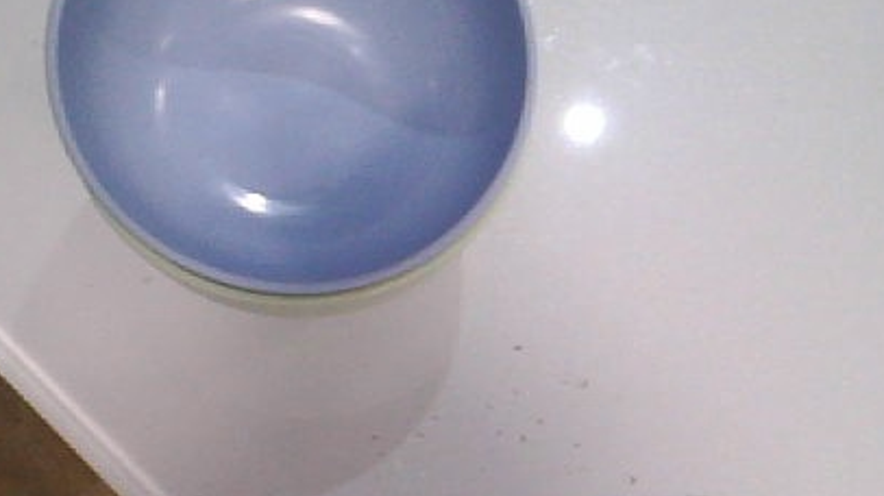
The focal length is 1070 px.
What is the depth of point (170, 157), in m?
0.335
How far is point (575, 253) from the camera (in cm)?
35.9
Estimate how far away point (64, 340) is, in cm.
34.8
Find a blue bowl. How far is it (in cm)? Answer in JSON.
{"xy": [290, 38], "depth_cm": 35.5}
